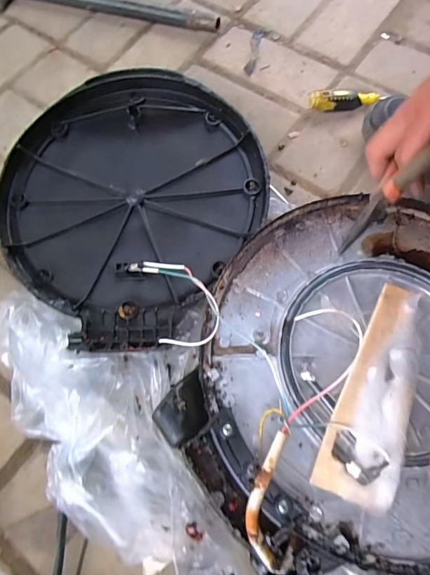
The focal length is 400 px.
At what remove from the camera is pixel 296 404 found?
34.8cm

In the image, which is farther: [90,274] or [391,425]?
[90,274]

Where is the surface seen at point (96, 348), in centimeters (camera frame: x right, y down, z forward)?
(-12.2, 6.3, 41.1)

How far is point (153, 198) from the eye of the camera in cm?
48.3

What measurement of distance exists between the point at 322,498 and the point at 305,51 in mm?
572

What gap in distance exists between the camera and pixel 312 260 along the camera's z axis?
0.40m

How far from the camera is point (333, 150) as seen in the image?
0.52 m

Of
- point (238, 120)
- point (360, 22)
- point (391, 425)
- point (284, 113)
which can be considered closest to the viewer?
point (391, 425)

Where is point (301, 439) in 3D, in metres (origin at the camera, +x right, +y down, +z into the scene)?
(0.073, 0.129, 0.346)

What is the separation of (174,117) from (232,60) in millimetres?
157

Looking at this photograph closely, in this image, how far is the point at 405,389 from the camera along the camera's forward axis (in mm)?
337

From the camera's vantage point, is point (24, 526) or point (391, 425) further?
point (24, 526)

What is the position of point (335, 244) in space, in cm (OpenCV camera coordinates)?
(12.1, -4.3, 40.2)

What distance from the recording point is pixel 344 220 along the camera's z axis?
411 mm

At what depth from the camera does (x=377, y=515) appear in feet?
1.06

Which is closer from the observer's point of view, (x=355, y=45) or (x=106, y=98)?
(x=106, y=98)

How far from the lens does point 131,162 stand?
49.4 cm

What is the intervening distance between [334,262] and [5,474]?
1.268ft

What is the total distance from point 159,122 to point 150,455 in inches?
15.18

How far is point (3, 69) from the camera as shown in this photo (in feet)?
1.90

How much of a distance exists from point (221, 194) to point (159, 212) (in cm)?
7.8

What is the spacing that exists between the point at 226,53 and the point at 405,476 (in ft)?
1.86

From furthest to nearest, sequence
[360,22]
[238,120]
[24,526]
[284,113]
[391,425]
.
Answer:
1. [360,22]
2. [284,113]
3. [238,120]
4. [24,526]
5. [391,425]
